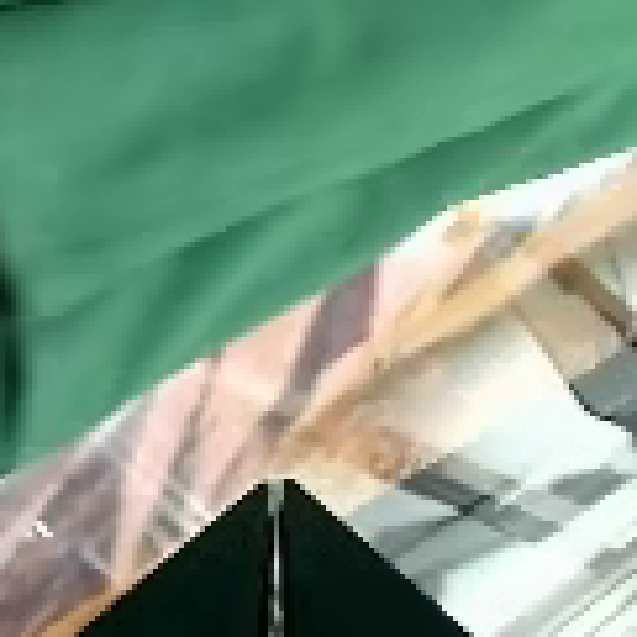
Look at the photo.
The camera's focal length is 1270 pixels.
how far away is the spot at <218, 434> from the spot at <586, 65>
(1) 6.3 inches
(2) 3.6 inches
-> (1) 6.3 inches
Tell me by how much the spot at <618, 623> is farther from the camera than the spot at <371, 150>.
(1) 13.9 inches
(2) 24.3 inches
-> (1) 13.9 inches
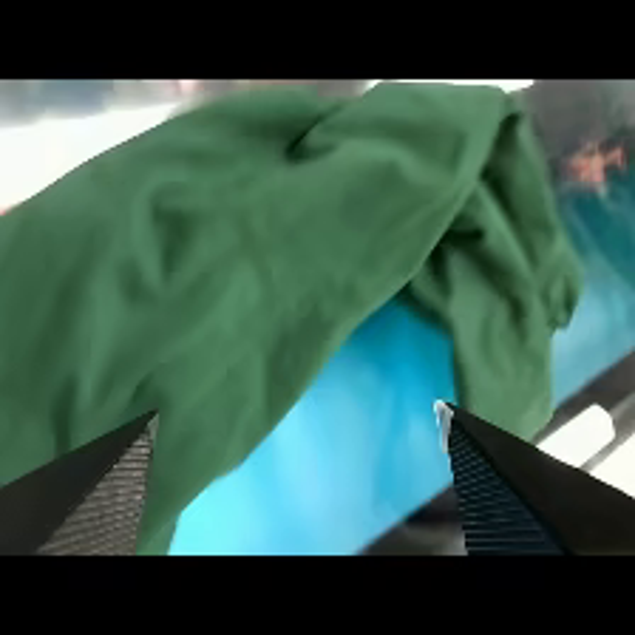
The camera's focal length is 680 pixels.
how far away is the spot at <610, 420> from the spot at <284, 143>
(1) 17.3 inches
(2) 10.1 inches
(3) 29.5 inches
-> (1) 17.3 inches
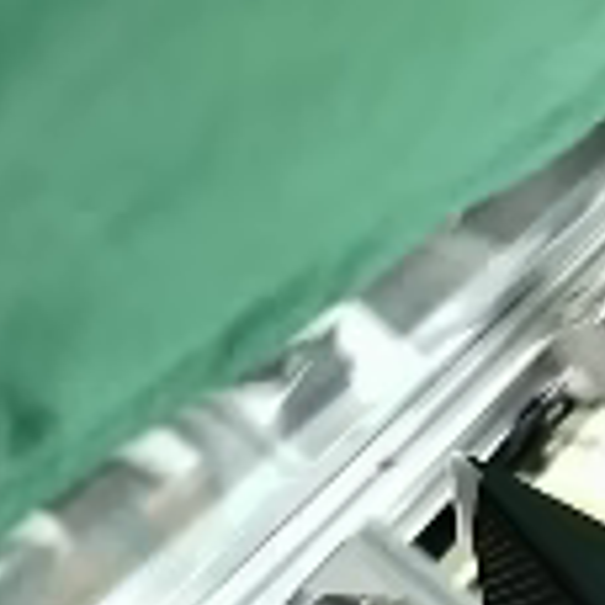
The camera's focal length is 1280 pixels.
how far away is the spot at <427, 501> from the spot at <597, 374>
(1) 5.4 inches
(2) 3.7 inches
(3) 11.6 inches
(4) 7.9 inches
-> (1) 5.4 inches
